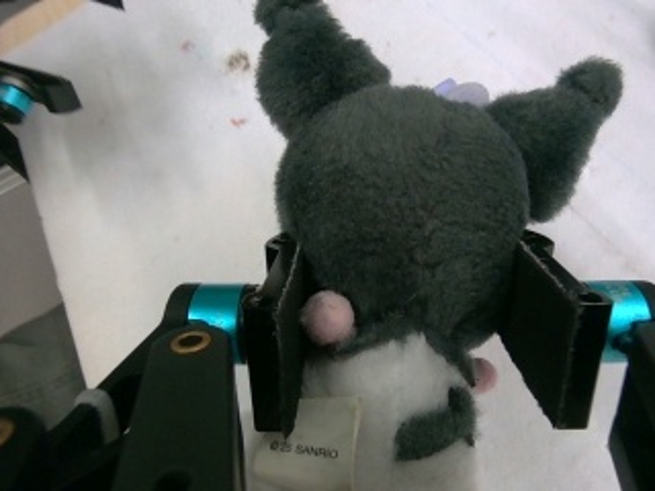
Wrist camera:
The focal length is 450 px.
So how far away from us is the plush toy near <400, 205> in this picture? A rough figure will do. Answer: 8 centimetres
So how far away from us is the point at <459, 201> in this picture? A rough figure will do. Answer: 8 centimetres
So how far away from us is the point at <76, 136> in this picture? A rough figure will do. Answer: 33 centimetres
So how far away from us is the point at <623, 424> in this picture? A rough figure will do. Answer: 7 centimetres
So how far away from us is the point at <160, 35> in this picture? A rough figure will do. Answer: 35 centimetres
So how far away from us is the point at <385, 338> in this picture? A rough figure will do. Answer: 8 centimetres
